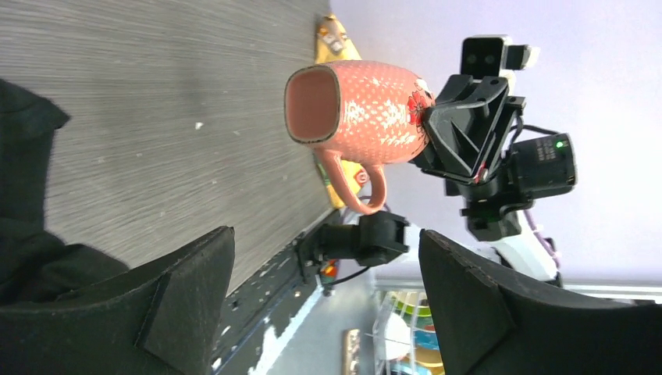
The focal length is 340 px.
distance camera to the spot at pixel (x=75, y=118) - 24 centimetres.
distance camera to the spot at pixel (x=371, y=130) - 22 centimetres.
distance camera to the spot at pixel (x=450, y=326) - 11 centimetres.
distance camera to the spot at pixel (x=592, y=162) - 70 centimetres.
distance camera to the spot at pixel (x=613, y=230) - 72 centimetres.
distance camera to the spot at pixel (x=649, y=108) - 65 centimetres.
